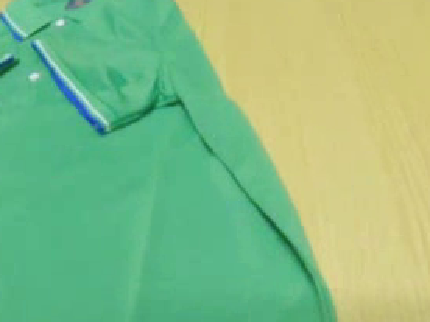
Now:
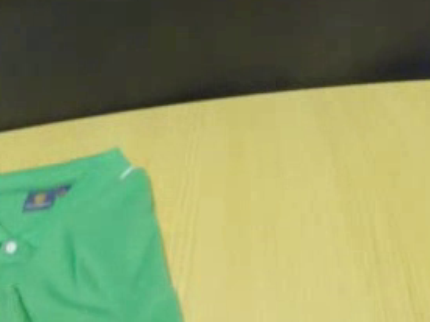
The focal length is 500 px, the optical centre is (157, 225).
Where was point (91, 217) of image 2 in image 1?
[122, 9]
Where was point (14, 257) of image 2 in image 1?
[62, 33]
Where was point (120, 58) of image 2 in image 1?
out of view
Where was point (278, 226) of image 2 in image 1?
[266, 9]
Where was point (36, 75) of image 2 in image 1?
out of view
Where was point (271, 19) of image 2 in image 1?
out of view
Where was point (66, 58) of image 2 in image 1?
out of view
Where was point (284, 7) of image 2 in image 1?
out of view
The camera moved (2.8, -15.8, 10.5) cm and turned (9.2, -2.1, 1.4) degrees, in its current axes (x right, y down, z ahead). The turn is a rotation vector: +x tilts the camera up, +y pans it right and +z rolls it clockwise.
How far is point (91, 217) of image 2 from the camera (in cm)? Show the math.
Same point in image 1: (122, 9)
Lens distortion: too large to triangulate
Depth ~ 37.5 cm
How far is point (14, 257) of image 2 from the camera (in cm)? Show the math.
Same point in image 1: (62, 33)
Lens distortion: too large to triangulate
Depth ~ 35.8 cm
